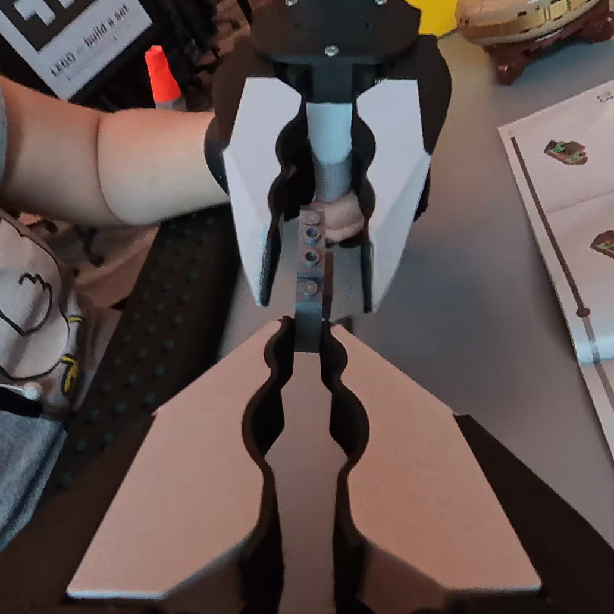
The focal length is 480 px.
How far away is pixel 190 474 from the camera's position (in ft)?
0.260

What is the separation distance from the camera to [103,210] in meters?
0.454

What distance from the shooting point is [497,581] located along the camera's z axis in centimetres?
6.1

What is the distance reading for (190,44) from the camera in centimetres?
308.0

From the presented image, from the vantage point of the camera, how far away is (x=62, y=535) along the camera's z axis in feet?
0.225

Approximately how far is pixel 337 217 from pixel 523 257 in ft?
0.312

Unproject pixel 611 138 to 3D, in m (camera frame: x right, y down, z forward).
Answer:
(0.162, -0.087, 0.264)

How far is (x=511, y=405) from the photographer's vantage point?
0.188 metres

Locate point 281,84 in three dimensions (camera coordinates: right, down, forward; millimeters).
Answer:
(-10, -89, 209)

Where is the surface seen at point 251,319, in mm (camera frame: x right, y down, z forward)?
(-36, 10, 317)

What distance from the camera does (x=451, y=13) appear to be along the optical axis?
17.56 inches

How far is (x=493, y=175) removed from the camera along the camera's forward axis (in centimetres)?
29.4

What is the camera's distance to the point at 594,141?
27.0 centimetres
